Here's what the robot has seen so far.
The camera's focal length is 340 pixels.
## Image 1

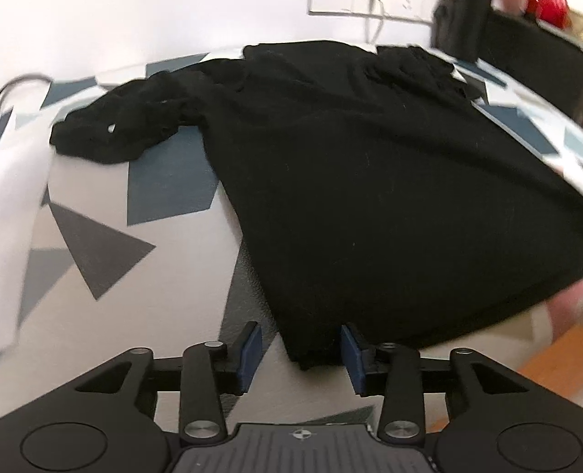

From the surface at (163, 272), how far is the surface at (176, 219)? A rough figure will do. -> I get 5 cm.
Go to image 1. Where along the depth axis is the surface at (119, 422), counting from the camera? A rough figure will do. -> Approximately 6 cm.
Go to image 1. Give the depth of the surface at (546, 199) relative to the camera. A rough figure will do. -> Estimated at 26 cm.
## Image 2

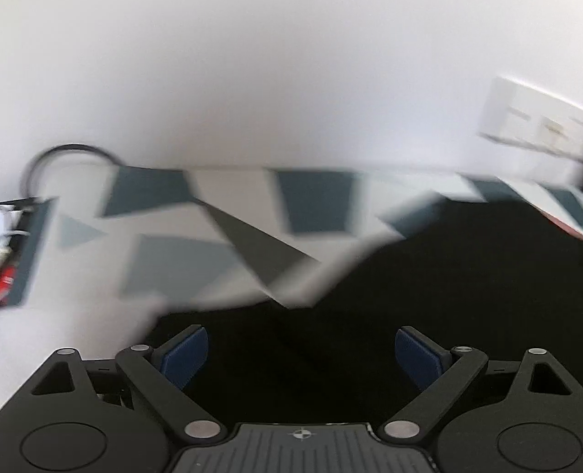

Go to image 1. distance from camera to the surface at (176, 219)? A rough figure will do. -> That's 23 cm.
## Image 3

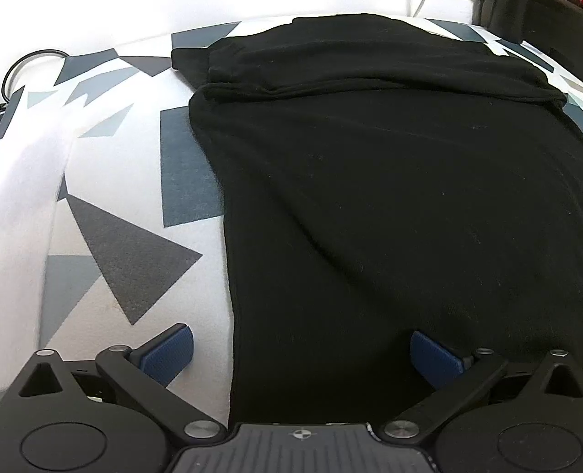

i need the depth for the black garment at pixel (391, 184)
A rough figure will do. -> The camera is 21 cm from the black garment at pixel (391, 184).
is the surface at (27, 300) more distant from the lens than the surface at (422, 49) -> No.
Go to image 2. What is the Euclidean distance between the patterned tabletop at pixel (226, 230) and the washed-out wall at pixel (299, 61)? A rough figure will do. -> roughly 18 cm
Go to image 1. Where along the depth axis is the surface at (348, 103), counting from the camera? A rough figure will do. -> It's about 35 cm away.
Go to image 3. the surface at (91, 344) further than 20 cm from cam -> No.
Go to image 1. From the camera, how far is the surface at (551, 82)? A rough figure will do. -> About 46 cm.
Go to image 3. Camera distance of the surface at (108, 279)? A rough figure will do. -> It's 17 cm away.
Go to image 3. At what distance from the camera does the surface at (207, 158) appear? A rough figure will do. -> About 23 cm.
